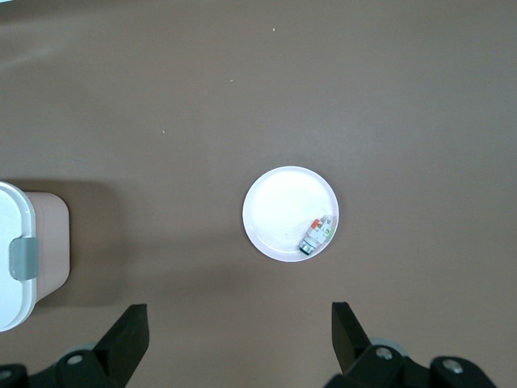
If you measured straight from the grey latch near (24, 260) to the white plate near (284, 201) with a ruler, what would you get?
44.2 centimetres.
